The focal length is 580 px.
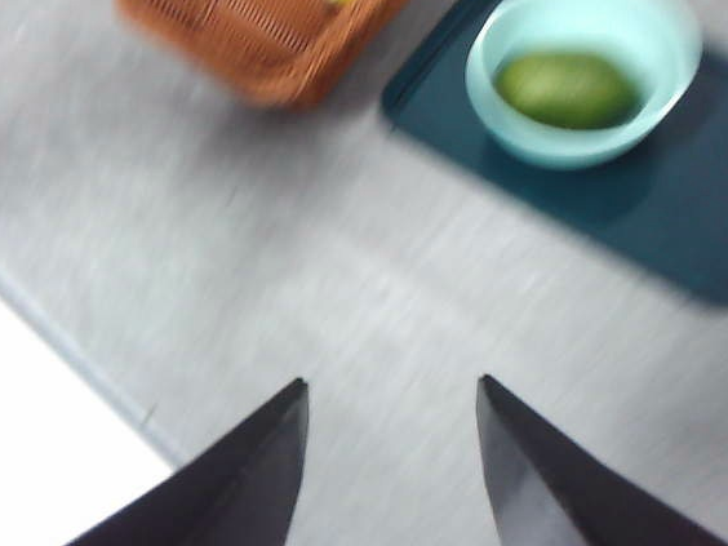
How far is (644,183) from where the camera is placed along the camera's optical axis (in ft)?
1.14

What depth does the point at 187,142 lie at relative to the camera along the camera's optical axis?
44.7 centimetres

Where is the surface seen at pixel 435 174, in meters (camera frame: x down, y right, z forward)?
(-0.066, 0.048, 0.387)

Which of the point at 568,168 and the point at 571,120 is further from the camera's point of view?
the point at 568,168

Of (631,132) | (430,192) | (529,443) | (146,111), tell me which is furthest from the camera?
(146,111)

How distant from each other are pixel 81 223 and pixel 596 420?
1.241ft

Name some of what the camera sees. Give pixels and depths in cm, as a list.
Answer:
- teal bowl [586,13]: 35.2 cm
- green avocado [567,88]: 32.7 cm

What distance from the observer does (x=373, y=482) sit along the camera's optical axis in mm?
328

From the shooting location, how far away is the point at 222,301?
391 millimetres

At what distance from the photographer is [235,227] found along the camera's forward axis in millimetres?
410

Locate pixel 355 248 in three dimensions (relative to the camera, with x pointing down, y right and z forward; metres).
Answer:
(-0.016, -0.005, 0.381)

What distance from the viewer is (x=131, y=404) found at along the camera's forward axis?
0.38 m

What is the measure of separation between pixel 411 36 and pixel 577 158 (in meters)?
0.17

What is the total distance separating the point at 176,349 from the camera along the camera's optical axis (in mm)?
388

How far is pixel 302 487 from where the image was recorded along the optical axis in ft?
1.10

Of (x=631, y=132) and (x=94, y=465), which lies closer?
(x=631, y=132)

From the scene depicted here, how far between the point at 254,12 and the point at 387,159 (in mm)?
177

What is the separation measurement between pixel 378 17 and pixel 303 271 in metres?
0.19
